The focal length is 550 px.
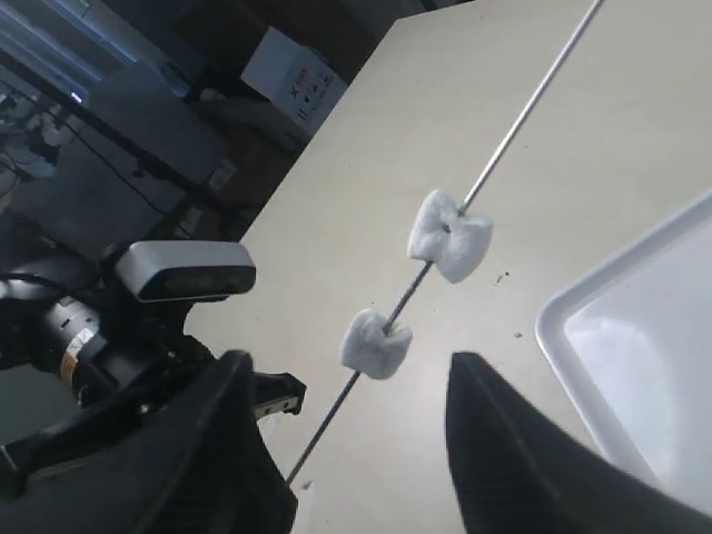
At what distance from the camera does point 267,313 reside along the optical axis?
0.740 meters

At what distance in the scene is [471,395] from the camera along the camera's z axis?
3.94 inches

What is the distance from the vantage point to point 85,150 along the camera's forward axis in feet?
5.840

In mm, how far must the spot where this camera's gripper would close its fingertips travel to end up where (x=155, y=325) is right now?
188

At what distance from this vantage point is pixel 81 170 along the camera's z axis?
1809mm

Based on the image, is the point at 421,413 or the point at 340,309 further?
the point at 340,309

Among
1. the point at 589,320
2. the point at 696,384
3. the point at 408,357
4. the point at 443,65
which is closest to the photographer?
the point at 696,384

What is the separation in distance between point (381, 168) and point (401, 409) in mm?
364

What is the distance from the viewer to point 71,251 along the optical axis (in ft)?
6.175

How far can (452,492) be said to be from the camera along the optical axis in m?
0.406

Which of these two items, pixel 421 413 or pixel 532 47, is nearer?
pixel 421 413

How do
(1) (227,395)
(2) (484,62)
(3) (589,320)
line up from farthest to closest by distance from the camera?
(2) (484,62) > (3) (589,320) > (1) (227,395)

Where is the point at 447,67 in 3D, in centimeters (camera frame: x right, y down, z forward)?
(13.3, -25.1, 78.2)

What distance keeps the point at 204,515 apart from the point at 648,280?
0.384 meters

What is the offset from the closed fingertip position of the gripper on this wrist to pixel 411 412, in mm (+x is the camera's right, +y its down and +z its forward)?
(49, 113, 354)

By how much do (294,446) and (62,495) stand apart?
517 millimetres

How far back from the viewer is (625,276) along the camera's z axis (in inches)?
15.93

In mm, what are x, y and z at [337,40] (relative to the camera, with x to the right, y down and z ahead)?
(-60, -728, 1972)

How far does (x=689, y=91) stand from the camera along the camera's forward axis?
0.464 meters

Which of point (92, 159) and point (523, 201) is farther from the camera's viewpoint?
point (92, 159)

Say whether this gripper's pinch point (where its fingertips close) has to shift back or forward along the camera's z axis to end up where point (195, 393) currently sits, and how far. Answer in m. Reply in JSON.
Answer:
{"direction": "back", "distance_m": 0.025}

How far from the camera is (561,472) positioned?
74 millimetres

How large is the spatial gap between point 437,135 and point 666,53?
265 millimetres

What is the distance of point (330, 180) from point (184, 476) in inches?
30.47

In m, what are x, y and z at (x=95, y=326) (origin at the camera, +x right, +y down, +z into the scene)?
(-0.131, 0.042, 0.279)

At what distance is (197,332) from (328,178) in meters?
0.315

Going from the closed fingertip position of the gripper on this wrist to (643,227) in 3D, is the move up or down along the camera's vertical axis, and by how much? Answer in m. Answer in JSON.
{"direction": "up", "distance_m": 0.044}
